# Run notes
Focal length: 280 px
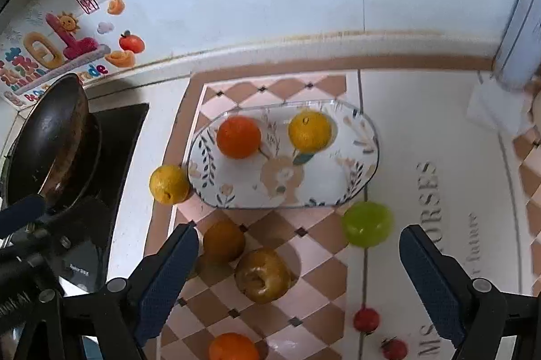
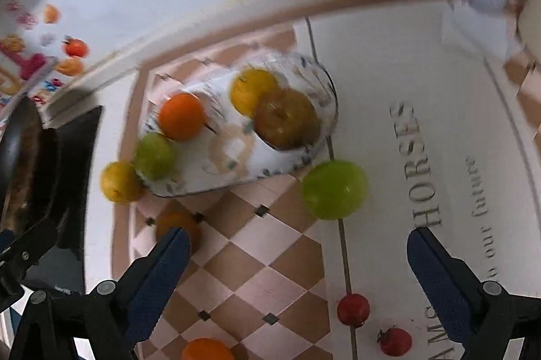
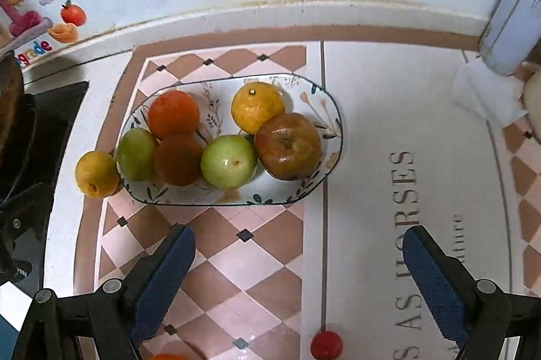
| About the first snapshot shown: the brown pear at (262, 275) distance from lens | 28.5 centimetres. |
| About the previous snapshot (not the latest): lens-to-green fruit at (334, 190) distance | 24.2 centimetres. |
